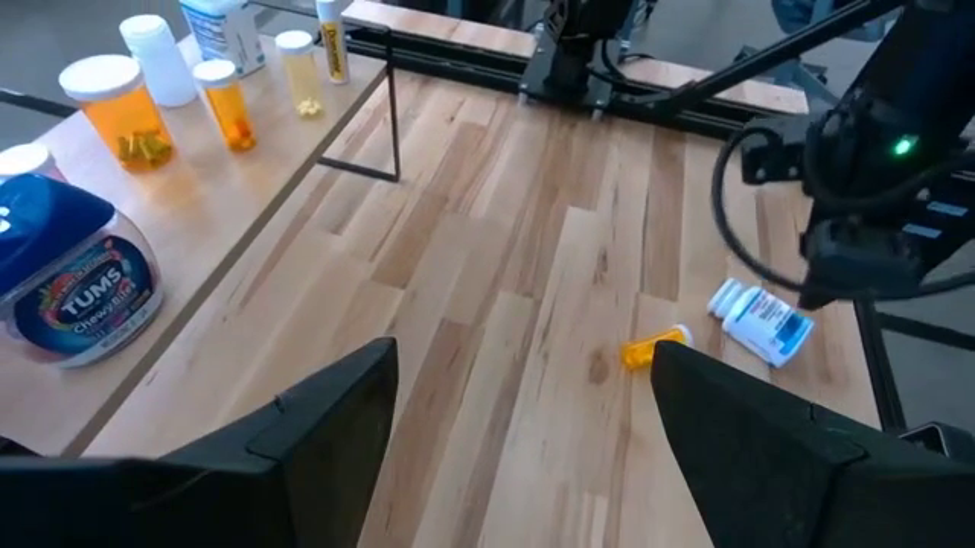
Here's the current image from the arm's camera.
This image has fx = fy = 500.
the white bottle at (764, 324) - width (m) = 0.05
